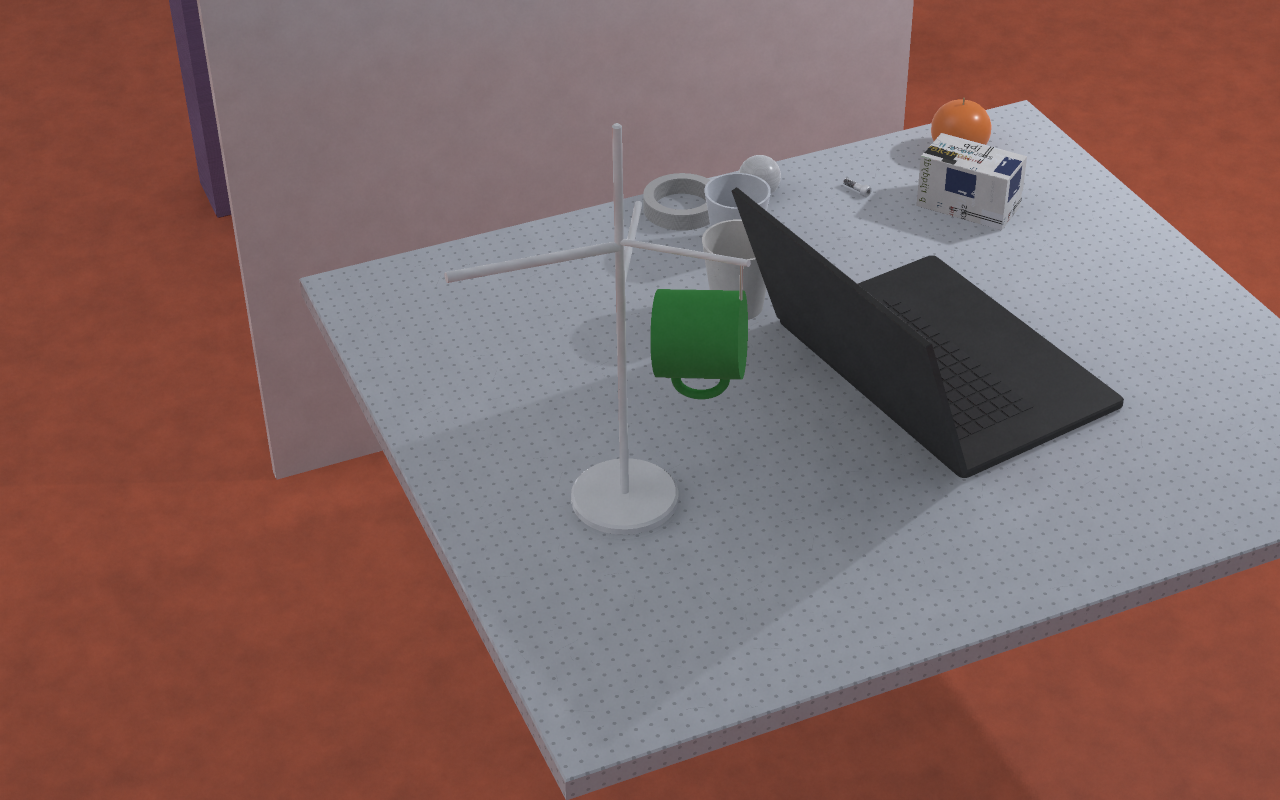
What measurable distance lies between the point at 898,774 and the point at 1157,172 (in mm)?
1630

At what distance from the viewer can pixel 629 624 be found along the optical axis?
2.111m

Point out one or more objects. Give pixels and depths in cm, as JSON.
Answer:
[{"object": "laptop", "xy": [898, 367], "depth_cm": 223.2}, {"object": "bolt", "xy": [858, 187], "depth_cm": 273.8}]

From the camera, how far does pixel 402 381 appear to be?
2435 millimetres

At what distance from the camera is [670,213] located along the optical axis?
2.669m

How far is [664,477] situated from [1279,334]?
800mm

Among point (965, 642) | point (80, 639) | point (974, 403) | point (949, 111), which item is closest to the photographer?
point (965, 642)

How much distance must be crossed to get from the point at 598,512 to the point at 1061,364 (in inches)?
23.79

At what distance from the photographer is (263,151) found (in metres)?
2.881

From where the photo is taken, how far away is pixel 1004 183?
2.628 meters

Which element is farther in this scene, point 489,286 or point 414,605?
point 414,605

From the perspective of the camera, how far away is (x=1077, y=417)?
2348 mm

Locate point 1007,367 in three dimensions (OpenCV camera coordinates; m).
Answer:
(0.436, -0.039, 2.423)

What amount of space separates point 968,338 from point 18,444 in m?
1.641

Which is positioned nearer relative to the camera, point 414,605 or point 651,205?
point 651,205

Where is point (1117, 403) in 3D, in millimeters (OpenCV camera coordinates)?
(554, 4, 2369)

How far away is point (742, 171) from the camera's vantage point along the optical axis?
2.715m

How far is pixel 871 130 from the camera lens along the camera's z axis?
3.313m
